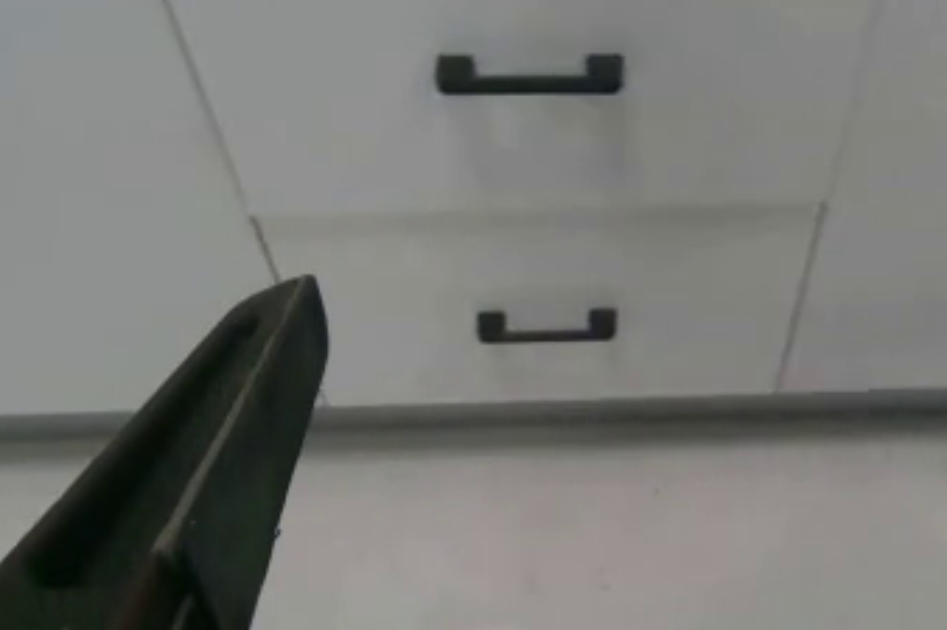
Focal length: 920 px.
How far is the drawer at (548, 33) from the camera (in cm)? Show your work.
Real size ~ 36.6 cm
Opposite edges: (187, 43), (865, 25)
Size in pixels = sqrt((865 - 187)**2 + (43 - 25)**2) = 678 px
Distance = focal length * real size / size in pixels = 920 * 36.6 / 678 = 49.7 cm
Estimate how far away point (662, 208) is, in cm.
59.3
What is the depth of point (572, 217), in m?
0.59
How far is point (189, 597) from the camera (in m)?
0.09
